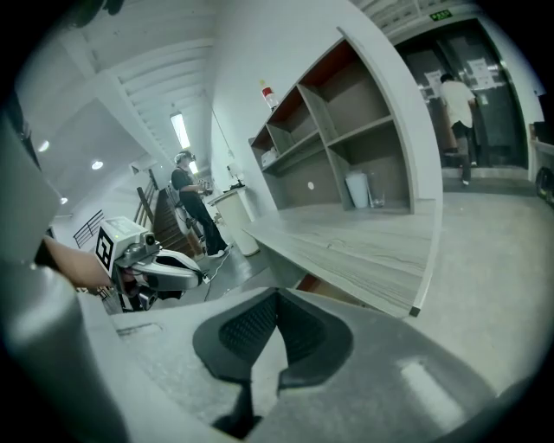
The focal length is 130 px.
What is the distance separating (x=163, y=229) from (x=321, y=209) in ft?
13.05

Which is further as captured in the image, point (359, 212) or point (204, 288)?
point (204, 288)

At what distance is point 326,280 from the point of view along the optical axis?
0.810 feet

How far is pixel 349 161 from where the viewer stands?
0.50 metres

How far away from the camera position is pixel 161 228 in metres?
2.84

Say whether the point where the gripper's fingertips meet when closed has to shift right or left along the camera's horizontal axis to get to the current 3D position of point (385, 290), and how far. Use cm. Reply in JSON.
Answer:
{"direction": "right", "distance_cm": 18.3}

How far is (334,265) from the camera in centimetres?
27.6

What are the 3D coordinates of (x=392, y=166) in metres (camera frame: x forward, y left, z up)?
(0.365, -0.415, 0.204)

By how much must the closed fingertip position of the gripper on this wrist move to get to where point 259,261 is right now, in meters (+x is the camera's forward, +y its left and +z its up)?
(1.220, 0.195, -0.357)

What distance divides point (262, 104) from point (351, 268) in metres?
1.10

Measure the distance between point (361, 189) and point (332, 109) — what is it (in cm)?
36.5

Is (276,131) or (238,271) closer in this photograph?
(276,131)

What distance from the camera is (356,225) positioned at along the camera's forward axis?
0.38 metres

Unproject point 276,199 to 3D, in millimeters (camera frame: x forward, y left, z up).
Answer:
(1042, 16, 187)

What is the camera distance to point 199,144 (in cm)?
280.2

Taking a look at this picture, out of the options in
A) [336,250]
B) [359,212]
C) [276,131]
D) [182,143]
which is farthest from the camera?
[182,143]

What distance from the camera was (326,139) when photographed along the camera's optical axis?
433 mm

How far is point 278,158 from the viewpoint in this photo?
2.370 ft

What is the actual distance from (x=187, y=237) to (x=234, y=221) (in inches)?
66.08

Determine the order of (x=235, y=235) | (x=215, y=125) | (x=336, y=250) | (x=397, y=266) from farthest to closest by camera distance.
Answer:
(x=215, y=125) > (x=235, y=235) > (x=336, y=250) > (x=397, y=266)

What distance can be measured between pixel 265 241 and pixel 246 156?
122.0 centimetres

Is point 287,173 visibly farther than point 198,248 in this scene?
No

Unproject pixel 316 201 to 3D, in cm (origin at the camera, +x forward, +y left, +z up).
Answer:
(81.7, -24.3, 13.8)

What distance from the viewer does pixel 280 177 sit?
101.9 cm

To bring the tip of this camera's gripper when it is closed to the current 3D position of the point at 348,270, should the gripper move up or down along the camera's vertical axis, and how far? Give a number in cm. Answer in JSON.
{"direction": "down", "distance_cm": 4.6}

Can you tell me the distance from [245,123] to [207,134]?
220.3cm

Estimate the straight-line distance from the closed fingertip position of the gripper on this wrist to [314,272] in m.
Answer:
0.21
